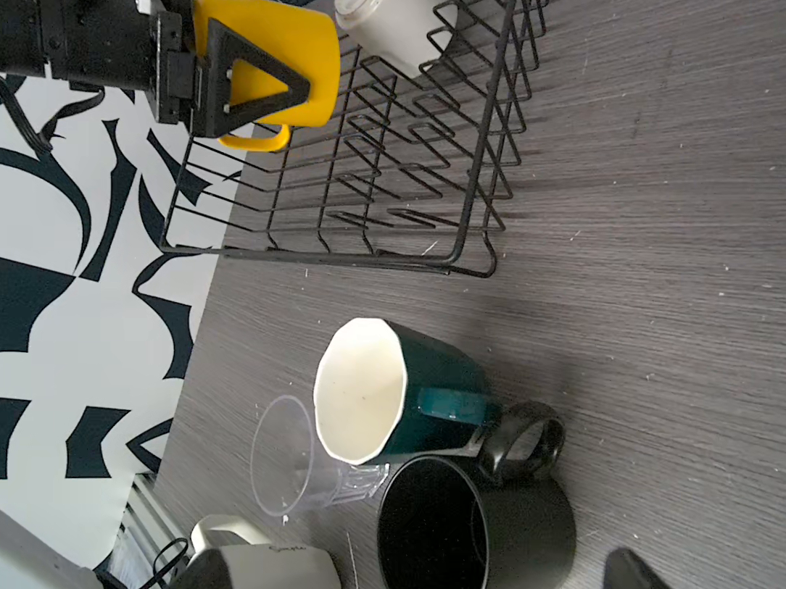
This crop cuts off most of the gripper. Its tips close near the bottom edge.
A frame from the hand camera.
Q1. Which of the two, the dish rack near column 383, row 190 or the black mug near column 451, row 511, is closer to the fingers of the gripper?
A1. black mug

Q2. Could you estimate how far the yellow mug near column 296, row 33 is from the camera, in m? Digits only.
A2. 0.350

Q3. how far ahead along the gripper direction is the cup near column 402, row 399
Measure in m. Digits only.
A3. 0.159

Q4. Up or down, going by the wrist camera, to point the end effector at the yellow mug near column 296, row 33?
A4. up

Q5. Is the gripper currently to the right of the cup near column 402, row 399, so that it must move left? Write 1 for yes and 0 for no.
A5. 1

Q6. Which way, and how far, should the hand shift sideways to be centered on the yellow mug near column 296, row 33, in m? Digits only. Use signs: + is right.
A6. -0.094

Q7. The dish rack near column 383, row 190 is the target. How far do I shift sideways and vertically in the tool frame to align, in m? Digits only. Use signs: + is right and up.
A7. -0.044, -0.045

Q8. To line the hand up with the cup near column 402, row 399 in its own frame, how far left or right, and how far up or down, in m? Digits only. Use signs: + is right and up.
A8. -0.014, -0.086

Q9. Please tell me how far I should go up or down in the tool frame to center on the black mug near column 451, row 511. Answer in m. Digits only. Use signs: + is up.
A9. -0.176

